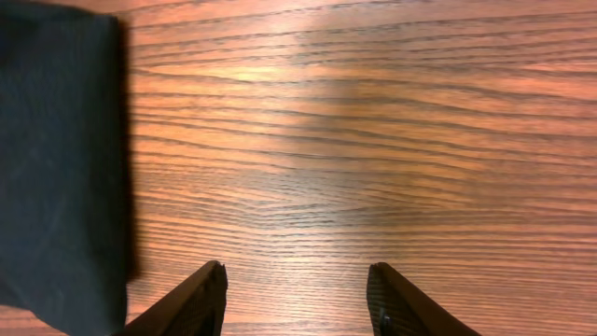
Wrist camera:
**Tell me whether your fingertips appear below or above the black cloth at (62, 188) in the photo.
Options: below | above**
below

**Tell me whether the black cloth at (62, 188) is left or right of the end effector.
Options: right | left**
left

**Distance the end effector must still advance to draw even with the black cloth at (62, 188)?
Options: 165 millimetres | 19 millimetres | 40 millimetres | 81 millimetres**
81 millimetres

